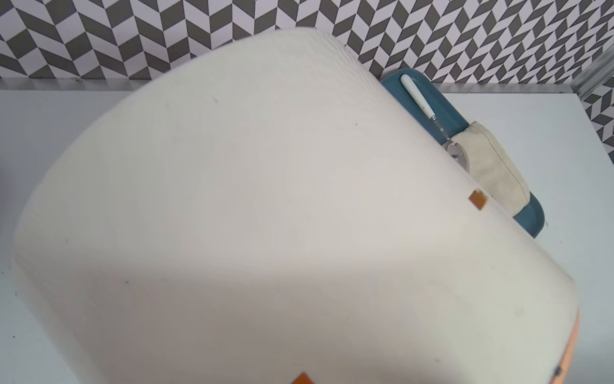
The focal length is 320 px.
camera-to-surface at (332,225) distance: 119 mm.
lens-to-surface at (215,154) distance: 126 mm.
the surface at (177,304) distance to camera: 103 mm.
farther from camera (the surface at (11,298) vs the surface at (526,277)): The surface at (11,298).
